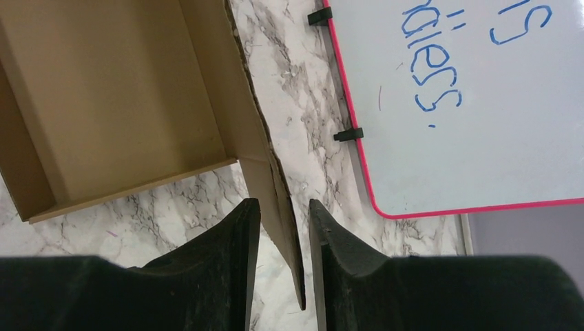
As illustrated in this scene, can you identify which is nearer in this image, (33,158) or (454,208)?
(33,158)

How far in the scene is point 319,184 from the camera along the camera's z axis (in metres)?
0.399

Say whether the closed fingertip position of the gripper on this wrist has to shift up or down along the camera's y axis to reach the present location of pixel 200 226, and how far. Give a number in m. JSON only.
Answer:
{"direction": "down", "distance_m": 0.050}

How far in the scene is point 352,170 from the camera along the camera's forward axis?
1.366 feet

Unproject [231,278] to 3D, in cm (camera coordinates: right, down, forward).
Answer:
(-1.7, 3.1, 8.4)

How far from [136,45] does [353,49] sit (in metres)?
0.248

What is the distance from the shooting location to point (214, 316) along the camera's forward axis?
66mm

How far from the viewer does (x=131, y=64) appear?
0.318m

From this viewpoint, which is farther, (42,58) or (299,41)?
(299,41)

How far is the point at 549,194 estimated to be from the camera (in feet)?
0.993

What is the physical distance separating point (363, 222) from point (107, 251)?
1.042 ft

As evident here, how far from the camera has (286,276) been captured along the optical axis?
0.386 meters

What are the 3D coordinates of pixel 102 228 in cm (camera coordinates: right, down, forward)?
(-20.4, 6.5, 31.5)

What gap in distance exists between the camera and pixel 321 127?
0.398m

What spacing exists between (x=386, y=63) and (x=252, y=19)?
6.69 inches

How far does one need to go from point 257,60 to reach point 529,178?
12.97 inches

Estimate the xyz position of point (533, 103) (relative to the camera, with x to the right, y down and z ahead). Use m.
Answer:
(0.239, -0.064, 0.294)

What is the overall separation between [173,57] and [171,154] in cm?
10.8

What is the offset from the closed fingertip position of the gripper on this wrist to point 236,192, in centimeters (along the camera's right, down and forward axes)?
(-6.4, 1.1, 21.4)

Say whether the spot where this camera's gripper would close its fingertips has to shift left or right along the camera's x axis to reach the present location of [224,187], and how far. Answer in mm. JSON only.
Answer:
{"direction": "left", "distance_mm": 77}

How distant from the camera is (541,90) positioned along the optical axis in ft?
0.949

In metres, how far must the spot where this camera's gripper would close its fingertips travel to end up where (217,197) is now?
0.223

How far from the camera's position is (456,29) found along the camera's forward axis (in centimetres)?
31.2

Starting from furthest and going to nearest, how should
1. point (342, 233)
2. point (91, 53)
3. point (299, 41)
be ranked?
point (299, 41)
point (91, 53)
point (342, 233)

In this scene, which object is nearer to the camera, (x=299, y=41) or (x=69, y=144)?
(x=69, y=144)

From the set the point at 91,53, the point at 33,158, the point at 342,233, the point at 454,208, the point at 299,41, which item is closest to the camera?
the point at 342,233

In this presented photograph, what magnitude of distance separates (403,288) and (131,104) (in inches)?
13.85
